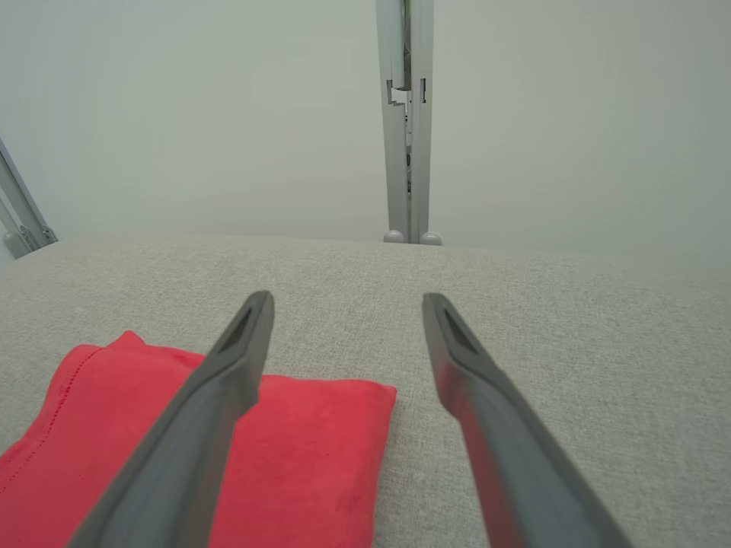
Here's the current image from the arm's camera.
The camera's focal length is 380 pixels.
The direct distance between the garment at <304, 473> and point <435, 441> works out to 7.5 cm.
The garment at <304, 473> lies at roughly 17.9 cm from the camera.
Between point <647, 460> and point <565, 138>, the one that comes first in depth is point <647, 460>.
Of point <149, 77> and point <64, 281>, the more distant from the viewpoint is point <149, 77>.
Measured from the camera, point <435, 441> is 21.2 cm away.
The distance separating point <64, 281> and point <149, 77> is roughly 47.2 cm.
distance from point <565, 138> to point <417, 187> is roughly 23.2 cm
